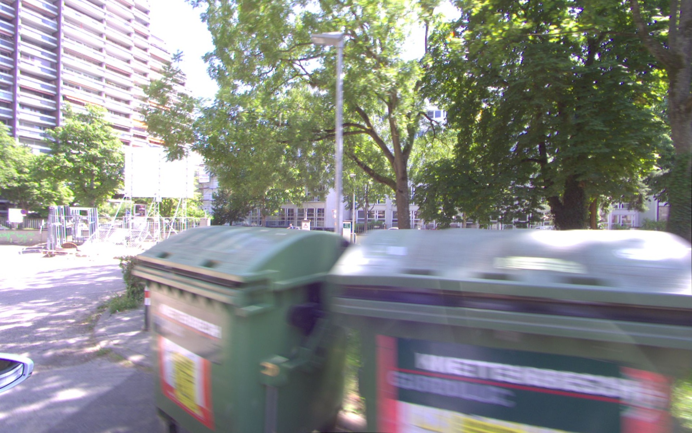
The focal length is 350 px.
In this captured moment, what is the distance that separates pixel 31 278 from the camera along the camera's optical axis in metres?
10.5

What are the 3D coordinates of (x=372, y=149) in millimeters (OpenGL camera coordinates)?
(1154, 3072, -15416)

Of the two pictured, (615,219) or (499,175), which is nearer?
(499,175)

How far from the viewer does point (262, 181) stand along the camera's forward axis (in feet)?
47.9

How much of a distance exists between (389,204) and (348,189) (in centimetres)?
3674

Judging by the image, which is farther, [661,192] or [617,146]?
[661,192]

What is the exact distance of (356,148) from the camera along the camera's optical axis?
47.4ft

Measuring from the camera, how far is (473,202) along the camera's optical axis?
18169mm

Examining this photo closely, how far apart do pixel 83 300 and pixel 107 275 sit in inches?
170

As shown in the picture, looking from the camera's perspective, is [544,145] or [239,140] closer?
[239,140]

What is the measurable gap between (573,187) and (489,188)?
3.19 m

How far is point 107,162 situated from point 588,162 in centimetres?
3656

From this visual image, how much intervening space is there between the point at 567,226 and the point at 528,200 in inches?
82.6

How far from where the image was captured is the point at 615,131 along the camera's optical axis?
11.7m

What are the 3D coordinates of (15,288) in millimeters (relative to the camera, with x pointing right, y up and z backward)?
(-8075, -1526, -8630)

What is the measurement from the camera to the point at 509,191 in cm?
1354

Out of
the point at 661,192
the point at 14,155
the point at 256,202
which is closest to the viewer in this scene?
the point at 661,192

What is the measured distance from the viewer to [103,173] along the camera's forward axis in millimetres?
29545

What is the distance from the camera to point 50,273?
1170 cm

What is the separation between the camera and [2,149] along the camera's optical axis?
32.9m

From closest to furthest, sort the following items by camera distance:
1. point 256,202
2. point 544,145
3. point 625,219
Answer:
1. point 544,145
2. point 256,202
3. point 625,219

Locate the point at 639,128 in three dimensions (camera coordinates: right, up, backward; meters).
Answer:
(9.20, 2.86, -11.10)

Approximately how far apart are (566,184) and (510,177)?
2.14 m
